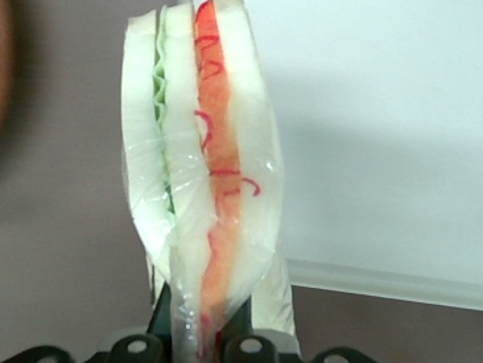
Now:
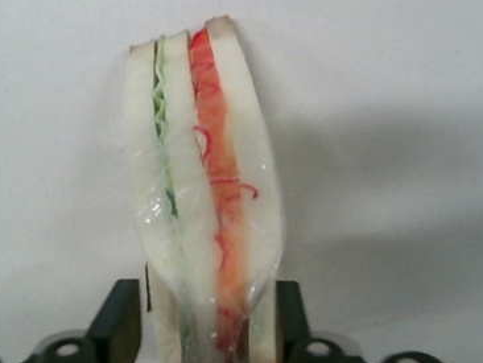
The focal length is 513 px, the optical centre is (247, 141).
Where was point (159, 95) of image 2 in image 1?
moved
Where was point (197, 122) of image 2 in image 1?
moved
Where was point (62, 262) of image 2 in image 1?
[315, 157]
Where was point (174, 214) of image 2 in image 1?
moved
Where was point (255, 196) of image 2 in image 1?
moved
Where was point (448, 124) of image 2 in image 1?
out of view
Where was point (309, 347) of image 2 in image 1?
on the gripper
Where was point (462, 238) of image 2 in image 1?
out of view
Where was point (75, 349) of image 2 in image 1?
on the gripper
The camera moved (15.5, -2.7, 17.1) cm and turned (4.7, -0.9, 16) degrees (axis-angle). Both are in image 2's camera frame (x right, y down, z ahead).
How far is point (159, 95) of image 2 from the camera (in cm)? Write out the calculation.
Same point in image 1: it moved, so can't triangulate
Depth ~ 17.2 cm
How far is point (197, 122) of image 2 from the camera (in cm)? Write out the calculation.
Same point in image 1: it moved, so can't triangulate
Depth ~ 16.5 cm
